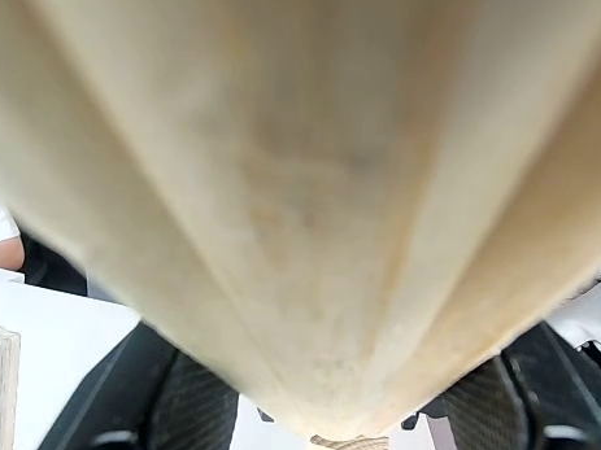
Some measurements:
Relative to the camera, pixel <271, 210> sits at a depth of 5 cm.
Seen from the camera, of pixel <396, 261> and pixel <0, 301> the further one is pixel <0, 301>.
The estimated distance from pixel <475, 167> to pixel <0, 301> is 84 cm.
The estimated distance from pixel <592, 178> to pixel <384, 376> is 4 cm.
